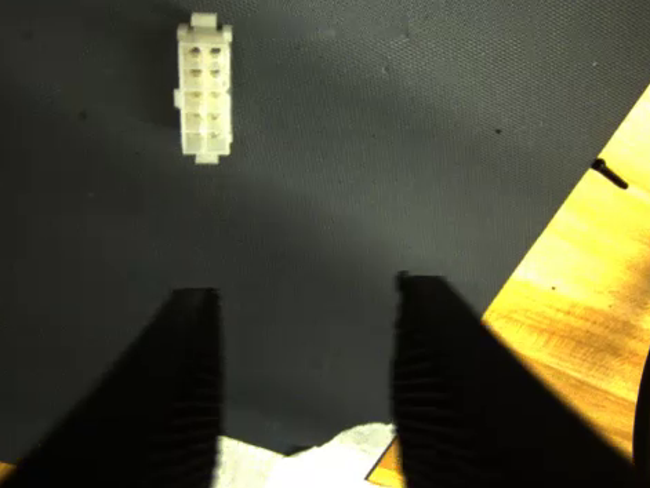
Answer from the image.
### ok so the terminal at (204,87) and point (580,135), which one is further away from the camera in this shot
Point (580,135).

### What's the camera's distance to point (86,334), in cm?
About 20.2 centimetres.

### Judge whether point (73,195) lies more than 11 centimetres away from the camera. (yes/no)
Yes.

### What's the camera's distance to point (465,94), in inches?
About 7.3 inches.

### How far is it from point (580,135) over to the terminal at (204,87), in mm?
About 89 millimetres.

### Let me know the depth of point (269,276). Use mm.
About 203 millimetres.

